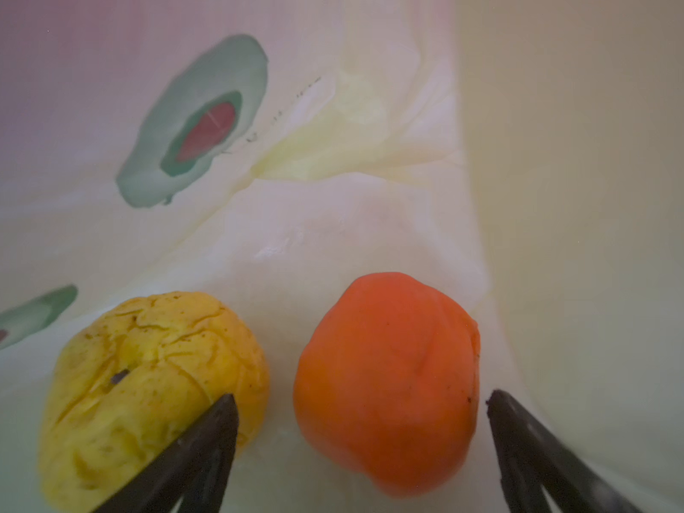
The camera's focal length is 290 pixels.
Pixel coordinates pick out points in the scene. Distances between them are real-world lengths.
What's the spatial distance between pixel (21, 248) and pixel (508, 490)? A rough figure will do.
~30 centimeters
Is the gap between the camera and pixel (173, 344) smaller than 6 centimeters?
no
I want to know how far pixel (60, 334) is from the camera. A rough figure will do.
~17 centimeters
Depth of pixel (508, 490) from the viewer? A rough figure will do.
~9 centimeters
